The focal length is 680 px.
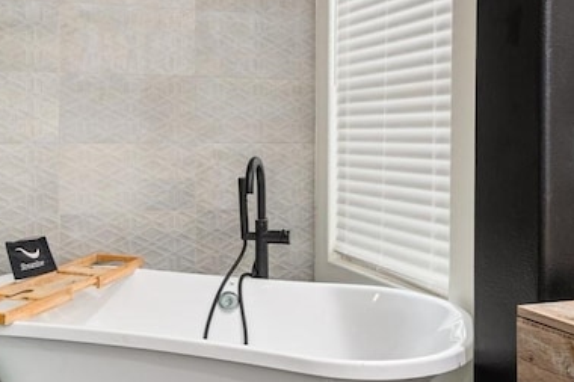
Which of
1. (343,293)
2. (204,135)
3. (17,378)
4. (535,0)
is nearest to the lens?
(535,0)

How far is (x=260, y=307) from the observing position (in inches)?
100

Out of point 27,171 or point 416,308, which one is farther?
point 27,171

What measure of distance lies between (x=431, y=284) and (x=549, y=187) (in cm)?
78

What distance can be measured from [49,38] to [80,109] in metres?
0.32

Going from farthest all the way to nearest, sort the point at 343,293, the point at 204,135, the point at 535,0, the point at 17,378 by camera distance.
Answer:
the point at 204,135
the point at 343,293
the point at 17,378
the point at 535,0

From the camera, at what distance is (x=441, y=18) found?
7.45 feet

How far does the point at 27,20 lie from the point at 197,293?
1.32 meters

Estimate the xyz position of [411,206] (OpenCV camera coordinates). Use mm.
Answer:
(436, 50, 2464)

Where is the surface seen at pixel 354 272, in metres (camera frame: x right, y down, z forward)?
(0.27, 0.33, 2.88)

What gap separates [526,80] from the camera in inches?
67.5

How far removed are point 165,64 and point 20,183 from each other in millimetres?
802

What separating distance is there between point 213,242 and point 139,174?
1.49 feet

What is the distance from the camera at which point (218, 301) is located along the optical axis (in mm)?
2545

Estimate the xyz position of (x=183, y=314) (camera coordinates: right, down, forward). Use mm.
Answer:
(-399, 473, 2614)

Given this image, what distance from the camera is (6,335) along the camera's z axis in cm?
202

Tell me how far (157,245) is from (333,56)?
114 cm

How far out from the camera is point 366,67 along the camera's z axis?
2.75 meters

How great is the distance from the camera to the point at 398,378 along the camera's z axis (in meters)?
1.72

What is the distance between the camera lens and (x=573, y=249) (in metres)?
1.71

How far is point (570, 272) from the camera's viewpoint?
171cm

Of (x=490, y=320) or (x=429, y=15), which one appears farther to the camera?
(x=429, y=15)

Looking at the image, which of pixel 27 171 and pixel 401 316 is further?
pixel 27 171
